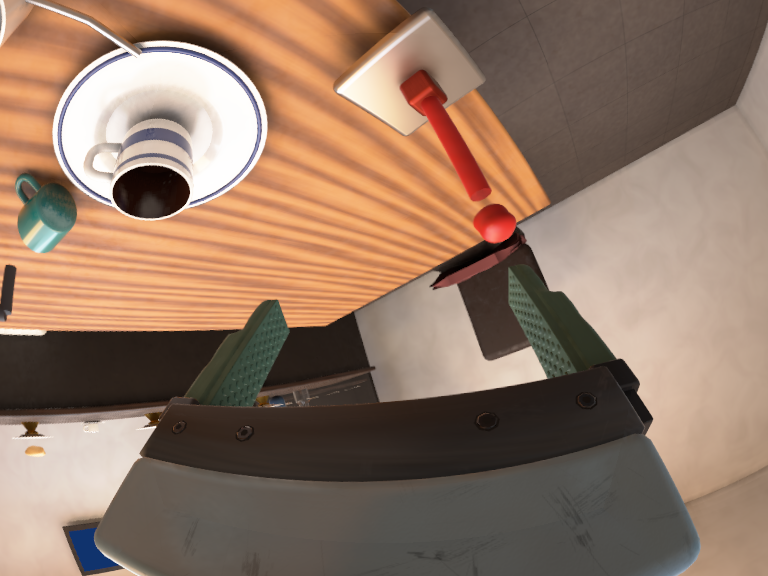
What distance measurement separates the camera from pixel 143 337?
1359 millimetres

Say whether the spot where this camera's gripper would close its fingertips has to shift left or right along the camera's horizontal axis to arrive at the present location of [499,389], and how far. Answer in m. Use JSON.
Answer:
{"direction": "right", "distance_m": 0.020}

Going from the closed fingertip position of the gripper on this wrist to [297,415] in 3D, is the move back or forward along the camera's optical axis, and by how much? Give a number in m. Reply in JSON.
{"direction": "back", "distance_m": 0.087}

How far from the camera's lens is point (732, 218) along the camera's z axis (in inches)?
67.05

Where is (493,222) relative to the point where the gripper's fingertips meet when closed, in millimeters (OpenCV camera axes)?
(78, -55, 76)

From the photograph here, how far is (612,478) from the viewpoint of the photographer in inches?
1.41

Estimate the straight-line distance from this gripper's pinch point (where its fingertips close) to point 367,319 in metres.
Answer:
4.230

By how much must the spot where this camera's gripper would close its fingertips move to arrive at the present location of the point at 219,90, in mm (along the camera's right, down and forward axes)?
(-173, -209, 108)

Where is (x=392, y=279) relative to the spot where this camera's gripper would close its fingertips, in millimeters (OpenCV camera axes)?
(25, -35, 942)

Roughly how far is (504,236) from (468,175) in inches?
2.31

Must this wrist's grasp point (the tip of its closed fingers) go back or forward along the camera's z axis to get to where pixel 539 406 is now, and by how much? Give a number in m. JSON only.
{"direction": "back", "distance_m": 0.098}

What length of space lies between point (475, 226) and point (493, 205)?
0.076 ft

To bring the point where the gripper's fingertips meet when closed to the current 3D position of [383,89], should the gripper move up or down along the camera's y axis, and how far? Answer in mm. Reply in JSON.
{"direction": "up", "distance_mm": 211}

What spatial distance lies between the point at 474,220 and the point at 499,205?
0.078 ft

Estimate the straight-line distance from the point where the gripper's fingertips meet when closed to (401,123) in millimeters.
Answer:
282

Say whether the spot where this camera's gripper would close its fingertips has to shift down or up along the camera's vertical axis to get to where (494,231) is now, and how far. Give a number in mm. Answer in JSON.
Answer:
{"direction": "up", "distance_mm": 49}

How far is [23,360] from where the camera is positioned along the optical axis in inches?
31.00

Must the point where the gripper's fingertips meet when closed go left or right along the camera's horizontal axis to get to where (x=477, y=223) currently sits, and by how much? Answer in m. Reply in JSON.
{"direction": "right", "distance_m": 0.070}

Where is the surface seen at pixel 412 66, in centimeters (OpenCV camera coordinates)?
(2.8, -22.1, 27.1)

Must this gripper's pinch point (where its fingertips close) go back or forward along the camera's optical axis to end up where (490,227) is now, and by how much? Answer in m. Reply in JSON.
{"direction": "forward", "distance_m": 0.079}
